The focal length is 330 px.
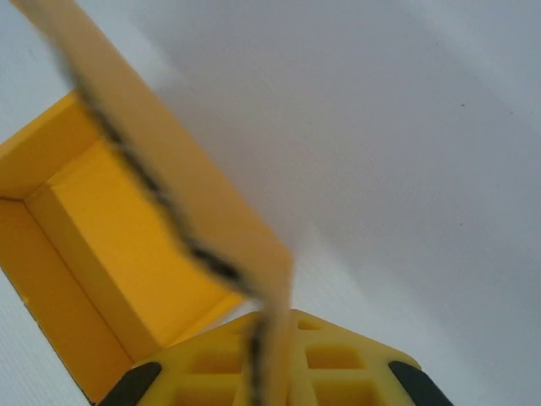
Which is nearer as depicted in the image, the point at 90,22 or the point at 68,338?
the point at 68,338

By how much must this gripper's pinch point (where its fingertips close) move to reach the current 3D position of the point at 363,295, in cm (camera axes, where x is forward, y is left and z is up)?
(9.6, -5.1, -1.8)

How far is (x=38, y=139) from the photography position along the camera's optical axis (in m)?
0.18

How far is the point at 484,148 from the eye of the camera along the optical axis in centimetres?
19.2

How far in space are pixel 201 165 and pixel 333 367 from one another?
0.528ft

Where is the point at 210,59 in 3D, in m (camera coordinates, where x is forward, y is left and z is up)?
(0.218, 0.041, 0.095)

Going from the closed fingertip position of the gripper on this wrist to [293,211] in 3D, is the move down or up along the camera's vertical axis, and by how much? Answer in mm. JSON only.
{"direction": "up", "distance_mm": 30}

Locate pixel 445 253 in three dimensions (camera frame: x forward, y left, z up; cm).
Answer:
(18.8, -9.9, -2.9)

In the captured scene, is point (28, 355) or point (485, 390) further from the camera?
point (28, 355)

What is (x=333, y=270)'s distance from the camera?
0.19 meters

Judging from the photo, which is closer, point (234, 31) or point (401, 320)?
point (401, 320)

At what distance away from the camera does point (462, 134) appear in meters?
0.19

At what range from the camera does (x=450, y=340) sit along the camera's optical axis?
0.18m

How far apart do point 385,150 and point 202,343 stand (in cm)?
16.4

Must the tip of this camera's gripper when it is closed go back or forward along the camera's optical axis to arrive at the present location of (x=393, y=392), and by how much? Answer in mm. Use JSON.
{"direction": "back", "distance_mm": 39}

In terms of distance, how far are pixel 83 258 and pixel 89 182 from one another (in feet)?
0.16

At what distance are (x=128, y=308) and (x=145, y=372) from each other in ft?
0.52

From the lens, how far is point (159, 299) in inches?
7.87

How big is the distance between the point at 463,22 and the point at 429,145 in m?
0.08

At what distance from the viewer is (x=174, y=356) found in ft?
0.22

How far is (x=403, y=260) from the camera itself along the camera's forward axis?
0.19 m

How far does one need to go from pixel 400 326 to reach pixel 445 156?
102 mm

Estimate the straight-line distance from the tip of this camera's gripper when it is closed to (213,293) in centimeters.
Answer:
11.3

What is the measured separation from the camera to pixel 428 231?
190 millimetres

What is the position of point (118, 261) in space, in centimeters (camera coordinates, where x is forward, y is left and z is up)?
(20.4, 9.5, -3.7)
